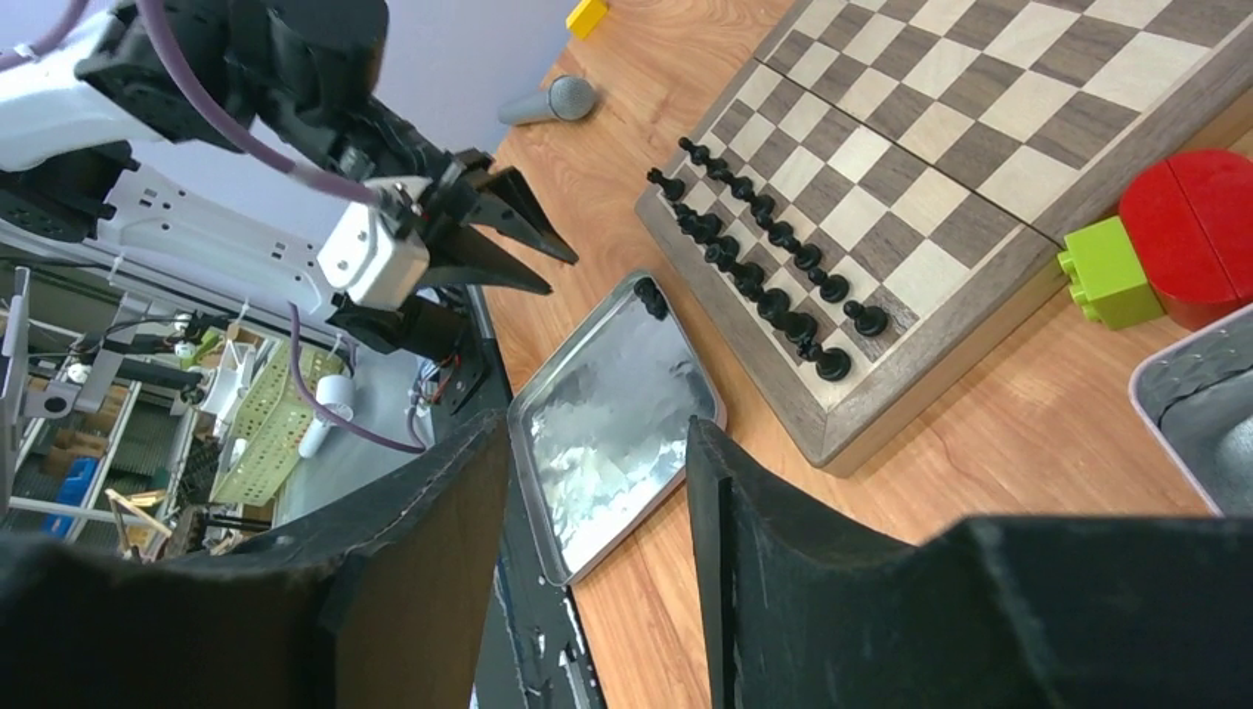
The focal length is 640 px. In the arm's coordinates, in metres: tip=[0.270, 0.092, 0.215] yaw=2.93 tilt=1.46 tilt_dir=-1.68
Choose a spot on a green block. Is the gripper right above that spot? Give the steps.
Green block: at (1111, 291)
Going straight down, the gripper lands at: (937, 568)
Error right in the image ≈ 0.099 m
Error up in the image ≈ 0.079 m
Image right, in the arm's axes = (cos(yaw), sin(yaw)) = (cos(2.93), sin(2.93)) = (-0.978, 0.210)
Image up, in the arm's axes = (-sin(yaw), cos(yaw)) = (-0.210, -0.978)
Move = error right × image right + error up × image up = 0.099 × (-0.978, 0.210) + 0.079 × (-0.210, -0.978) = (-0.113, -0.056) m
New position = tip + move = (0.270, 0.092) + (-0.113, -0.056) = (0.157, 0.036) m
Distance to move = √((-0.113)² + (-0.056)²) = 0.126 m
Lined up (within 0.02 m)? 0.126 ≥ 0.02, so no
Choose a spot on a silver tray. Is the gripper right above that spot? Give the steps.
Silver tray: at (602, 409)
Going straight down, the gripper lands at: (937, 568)
Error right in the image ≈ -0.217 m
Error up in the image ≈ 0.151 m
Image right, in the arm's axes = (cos(yaw), sin(yaw)) = (cos(2.93), sin(2.93)) = (-0.978, 0.210)
Image up, in the arm's axes = (-sin(yaw), cos(yaw)) = (-0.210, -0.978)
Move = error right × image right + error up × image up = -0.217 × (-0.978, 0.210) + 0.151 × (-0.210, -0.978) = (0.181, -0.193) m
New position = tip + move = (0.270, 0.092) + (0.181, -0.193) = (0.451, -0.101) m
Distance to move = √(0.181² + (-0.193)²) = 0.265 m
Lined up (within 0.02 m)? 0.265 ≥ 0.02, so no
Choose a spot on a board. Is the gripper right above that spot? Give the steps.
Board: at (937, 133)
Going straight down, the gripper lands at: (937, 568)
Error right in the image ≈ 0.062 m
Error up in the image ≈ 0.202 m
Image right, in the arm's axes = (cos(yaw), sin(yaw)) = (cos(2.93), sin(2.93)) = (-0.978, 0.210)
Image up, in the arm's axes = (-sin(yaw), cos(yaw)) = (-0.210, -0.978)
Move = error right × image right + error up × image up = 0.062 × (-0.978, 0.210) + 0.202 × (-0.210, -0.978) = (-0.103, -0.185) m
New position = tip + move = (0.270, 0.092) + (-0.103, -0.185) = (0.167, -0.093) m
Distance to move = √((-0.103)² + (-0.185)²) = 0.212 m
Lined up (within 0.02 m)? 0.212 ≥ 0.02, so no
